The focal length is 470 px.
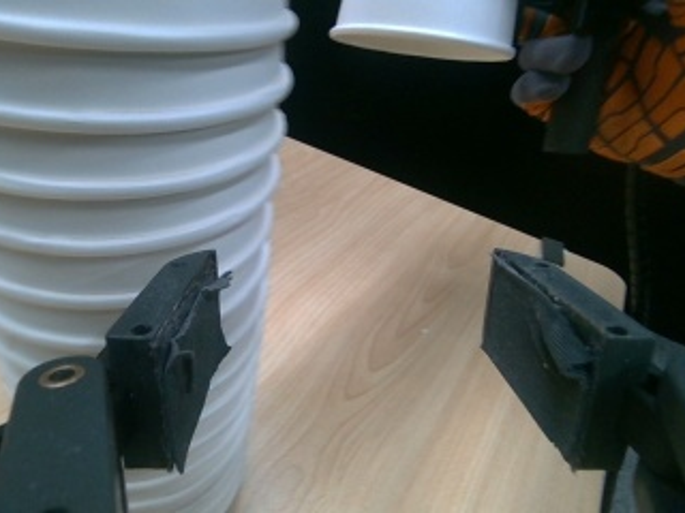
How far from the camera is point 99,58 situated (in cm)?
8.0

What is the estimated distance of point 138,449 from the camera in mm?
70

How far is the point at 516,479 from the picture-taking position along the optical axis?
25.1cm

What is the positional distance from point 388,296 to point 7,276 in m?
0.28

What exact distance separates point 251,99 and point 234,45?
1.3cm

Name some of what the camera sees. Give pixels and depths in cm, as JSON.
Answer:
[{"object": "single white cup", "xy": [424, 26], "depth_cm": 19.4}]

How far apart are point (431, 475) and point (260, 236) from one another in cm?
17.6

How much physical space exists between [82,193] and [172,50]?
0.03 meters

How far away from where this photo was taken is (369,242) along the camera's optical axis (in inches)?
16.18

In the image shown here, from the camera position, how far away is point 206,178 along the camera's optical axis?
10.0cm

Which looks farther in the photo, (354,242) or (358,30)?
(354,242)

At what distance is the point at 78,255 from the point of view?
9.7 centimetres

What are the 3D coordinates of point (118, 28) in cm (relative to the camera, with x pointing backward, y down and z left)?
(-7.7, -4.0, 3.9)

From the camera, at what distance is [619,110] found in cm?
26.8

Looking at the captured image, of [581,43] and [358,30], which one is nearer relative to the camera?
[358,30]

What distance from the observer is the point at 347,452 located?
242mm

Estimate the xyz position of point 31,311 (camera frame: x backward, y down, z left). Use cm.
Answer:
(-10.6, 1.3, 7.6)

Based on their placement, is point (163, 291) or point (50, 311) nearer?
point (163, 291)
